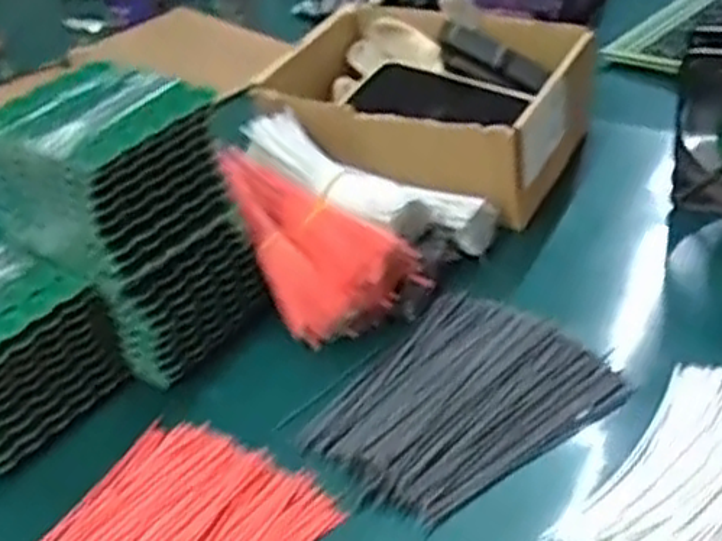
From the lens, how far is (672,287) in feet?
2.211

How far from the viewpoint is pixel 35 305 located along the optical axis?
0.513 metres

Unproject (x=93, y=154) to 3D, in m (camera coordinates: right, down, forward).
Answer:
(-0.140, -0.061, 0.486)

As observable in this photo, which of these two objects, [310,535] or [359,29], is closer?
[310,535]

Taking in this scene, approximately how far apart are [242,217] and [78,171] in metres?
0.128

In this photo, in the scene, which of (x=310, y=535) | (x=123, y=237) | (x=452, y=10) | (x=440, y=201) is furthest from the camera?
(x=452, y=10)

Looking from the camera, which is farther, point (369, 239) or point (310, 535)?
point (369, 239)

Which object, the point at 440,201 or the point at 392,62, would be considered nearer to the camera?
the point at 440,201

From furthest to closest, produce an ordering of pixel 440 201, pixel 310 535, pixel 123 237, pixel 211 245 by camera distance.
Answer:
pixel 440 201
pixel 211 245
pixel 123 237
pixel 310 535

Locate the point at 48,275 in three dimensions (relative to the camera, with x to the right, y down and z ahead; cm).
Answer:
(-18.0, 0.3, 53.8)

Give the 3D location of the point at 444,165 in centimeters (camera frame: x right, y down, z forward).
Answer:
(5.9, -7.4, 64.9)

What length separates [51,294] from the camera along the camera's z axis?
1.710ft

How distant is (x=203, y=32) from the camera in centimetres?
100.4

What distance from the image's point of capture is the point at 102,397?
21.95 inches

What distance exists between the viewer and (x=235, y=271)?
1.932ft

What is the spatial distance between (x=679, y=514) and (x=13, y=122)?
0.407 m

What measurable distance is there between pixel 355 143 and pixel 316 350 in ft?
0.553

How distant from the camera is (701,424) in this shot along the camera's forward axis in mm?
467

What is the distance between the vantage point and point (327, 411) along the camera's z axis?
52.2 cm

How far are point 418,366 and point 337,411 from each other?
5.7 cm

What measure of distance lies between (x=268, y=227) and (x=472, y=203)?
137mm

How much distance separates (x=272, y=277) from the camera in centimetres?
59.7

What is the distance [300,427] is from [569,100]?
13.67 inches
